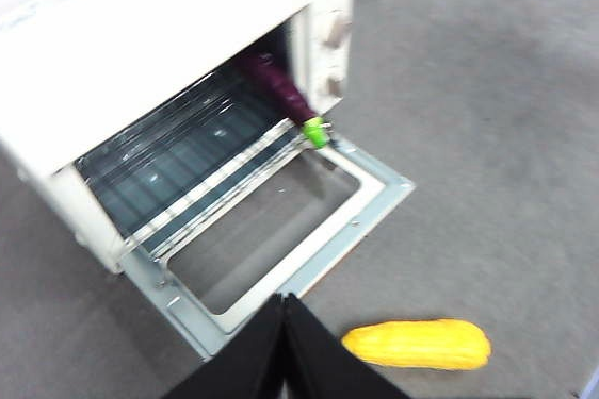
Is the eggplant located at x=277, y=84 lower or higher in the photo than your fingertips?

Higher

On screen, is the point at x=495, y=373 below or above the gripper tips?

Below

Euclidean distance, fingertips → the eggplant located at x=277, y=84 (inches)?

Roughly 17.0 in

